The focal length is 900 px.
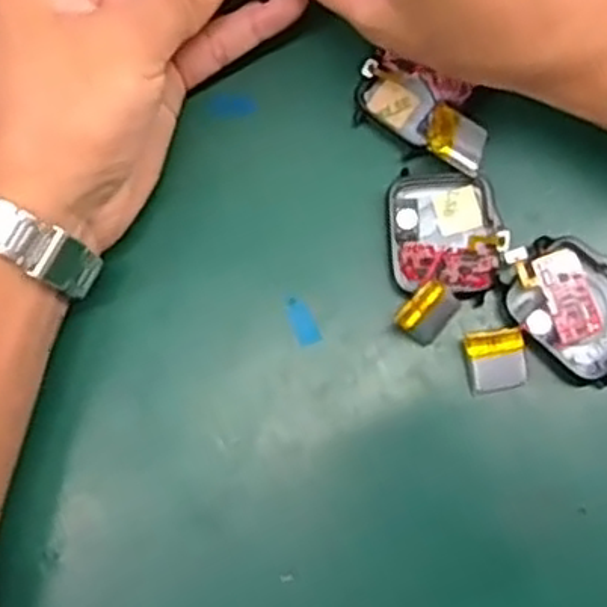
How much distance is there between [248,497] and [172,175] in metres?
0.117

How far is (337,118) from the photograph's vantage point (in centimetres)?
32.6

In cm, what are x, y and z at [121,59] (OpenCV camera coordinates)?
(-5.4, -7.3, 26.2)

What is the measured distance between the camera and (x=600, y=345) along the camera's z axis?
1.018 ft

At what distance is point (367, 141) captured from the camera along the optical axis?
1.066 ft

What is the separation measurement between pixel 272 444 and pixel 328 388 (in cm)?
2.7

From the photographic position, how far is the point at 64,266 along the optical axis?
27.9 centimetres

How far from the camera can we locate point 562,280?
0.306 metres

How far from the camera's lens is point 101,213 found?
0.294 meters

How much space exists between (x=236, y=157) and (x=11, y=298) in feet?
0.320

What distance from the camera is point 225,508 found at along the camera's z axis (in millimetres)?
308

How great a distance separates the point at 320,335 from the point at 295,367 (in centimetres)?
1.4

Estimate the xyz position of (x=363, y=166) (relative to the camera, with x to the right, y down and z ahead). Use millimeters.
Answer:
(22, -50, 324)

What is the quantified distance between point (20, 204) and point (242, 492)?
0.121 m

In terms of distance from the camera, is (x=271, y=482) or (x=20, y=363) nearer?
(x=20, y=363)

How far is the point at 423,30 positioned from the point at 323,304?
0.101m

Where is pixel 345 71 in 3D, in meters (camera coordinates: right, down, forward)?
(0.015, -0.086, 0.326)

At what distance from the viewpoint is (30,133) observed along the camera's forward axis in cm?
26.2

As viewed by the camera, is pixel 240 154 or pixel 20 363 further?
pixel 240 154

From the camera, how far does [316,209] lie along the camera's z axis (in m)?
0.323

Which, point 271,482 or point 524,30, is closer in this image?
point 524,30
